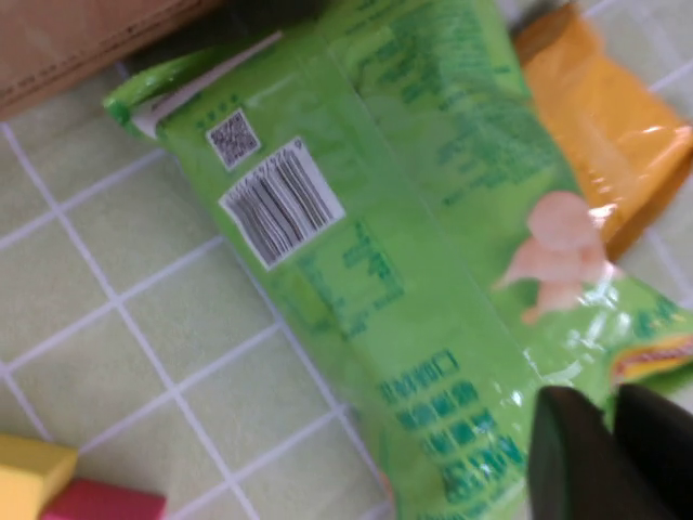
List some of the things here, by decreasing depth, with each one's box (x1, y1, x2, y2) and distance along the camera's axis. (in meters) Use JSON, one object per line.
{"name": "orange plastic packet", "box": [515, 3, 693, 260], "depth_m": 0.242}
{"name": "yellow block", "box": [0, 434, 77, 520], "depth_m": 0.209}
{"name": "green plastic package", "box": [106, 0, 693, 520], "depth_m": 0.190}

